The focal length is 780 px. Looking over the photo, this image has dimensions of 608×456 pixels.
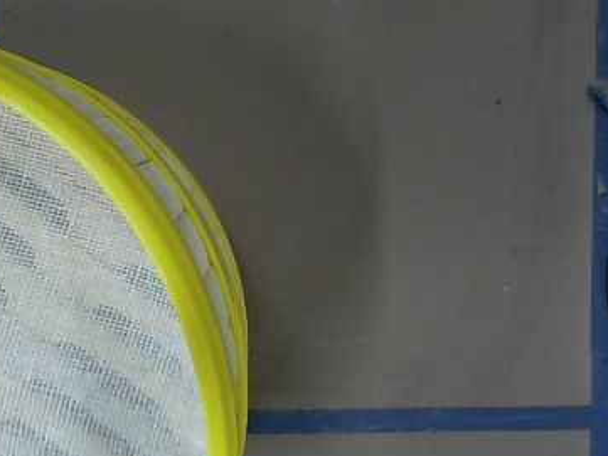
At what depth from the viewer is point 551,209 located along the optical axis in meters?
0.316

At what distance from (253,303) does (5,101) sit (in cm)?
14.5

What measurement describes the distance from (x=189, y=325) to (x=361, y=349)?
139 millimetres

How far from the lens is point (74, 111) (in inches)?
7.71

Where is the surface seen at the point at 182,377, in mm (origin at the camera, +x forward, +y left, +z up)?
(219, 34, -42)

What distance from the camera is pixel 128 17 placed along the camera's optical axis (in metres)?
0.296

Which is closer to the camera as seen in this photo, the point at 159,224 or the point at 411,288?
the point at 159,224

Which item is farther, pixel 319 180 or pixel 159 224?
pixel 319 180

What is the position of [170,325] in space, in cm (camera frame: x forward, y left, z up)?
(21.5, 3.7, -2.7)

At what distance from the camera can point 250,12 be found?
299 millimetres

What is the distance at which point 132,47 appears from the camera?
297 millimetres

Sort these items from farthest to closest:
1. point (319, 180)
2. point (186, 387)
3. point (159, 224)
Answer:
point (319, 180) → point (186, 387) → point (159, 224)

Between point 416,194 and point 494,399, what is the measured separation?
8.9cm

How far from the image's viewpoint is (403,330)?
0.318 meters

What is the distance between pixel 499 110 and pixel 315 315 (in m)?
0.108

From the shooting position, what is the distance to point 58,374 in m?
0.221

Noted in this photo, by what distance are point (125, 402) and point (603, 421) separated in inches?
8.02

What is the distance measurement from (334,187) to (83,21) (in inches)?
4.58

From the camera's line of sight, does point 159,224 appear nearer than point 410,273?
Yes

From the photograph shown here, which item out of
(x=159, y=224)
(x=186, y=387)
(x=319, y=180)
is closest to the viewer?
(x=159, y=224)

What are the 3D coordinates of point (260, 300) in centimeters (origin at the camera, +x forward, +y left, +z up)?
(31.2, 1.8, -2.9)

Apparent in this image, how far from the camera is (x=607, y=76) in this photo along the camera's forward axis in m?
0.311

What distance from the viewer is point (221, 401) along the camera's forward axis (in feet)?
0.644
